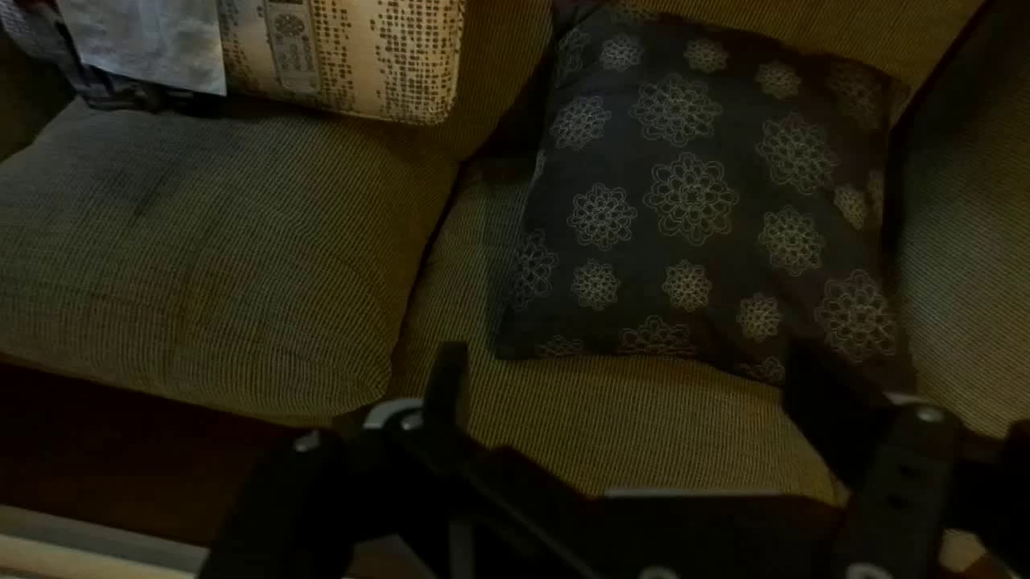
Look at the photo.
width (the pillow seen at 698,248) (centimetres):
42
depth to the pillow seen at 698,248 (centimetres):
65
